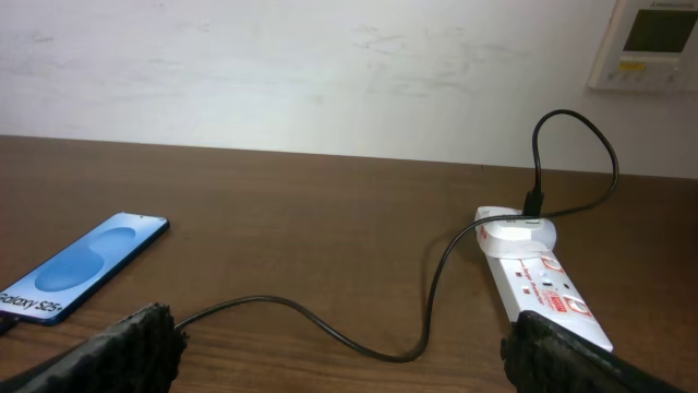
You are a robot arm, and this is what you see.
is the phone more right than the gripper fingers No.
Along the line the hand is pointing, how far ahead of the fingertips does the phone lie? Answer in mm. 171
